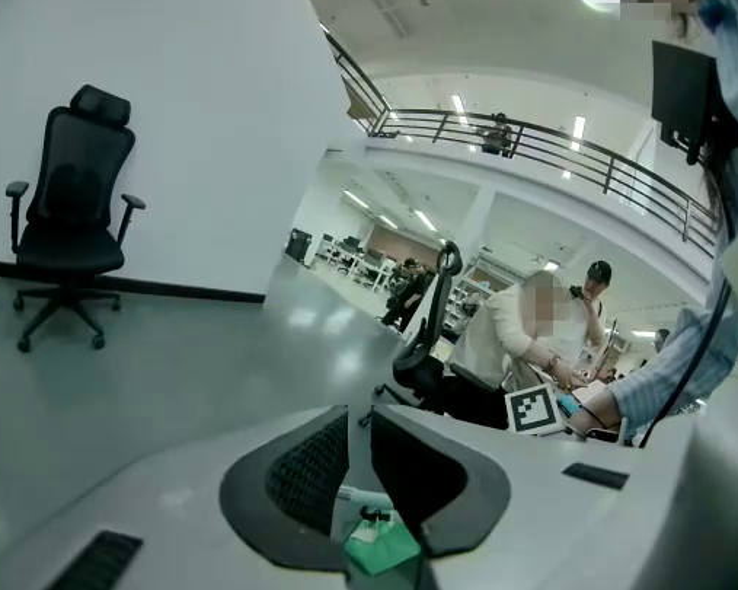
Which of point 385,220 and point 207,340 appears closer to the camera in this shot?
point 207,340

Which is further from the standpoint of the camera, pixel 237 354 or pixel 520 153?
pixel 520 153

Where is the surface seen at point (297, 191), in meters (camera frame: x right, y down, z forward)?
(-0.631, -0.934, 1.806)

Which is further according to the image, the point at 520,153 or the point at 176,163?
the point at 520,153

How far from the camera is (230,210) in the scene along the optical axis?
4.748 ft

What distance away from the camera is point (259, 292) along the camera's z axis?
2.015 metres

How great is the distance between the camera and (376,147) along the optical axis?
12.425ft

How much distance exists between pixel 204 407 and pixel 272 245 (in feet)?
4.838

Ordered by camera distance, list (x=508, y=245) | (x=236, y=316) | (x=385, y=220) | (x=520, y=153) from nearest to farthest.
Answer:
(x=236, y=316) → (x=520, y=153) → (x=508, y=245) → (x=385, y=220)

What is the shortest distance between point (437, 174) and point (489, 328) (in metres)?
3.054

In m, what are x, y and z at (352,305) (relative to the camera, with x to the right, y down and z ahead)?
(-0.281, 0.180, 3.846)

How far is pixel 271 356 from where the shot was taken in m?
1.449

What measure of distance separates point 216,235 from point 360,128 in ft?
11.801

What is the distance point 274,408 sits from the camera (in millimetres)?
1040

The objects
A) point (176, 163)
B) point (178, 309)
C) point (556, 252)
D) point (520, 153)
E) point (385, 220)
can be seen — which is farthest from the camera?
point (385, 220)

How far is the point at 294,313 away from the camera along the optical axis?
2346mm

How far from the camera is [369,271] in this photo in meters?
5.507

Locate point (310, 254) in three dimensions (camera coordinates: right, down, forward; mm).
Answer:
(-1504, -1067, 5517)

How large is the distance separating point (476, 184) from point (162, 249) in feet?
12.144

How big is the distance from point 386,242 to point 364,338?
367.6 cm

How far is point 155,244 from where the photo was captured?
3.699 ft

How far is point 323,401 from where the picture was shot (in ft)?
4.236

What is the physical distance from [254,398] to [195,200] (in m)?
1.385
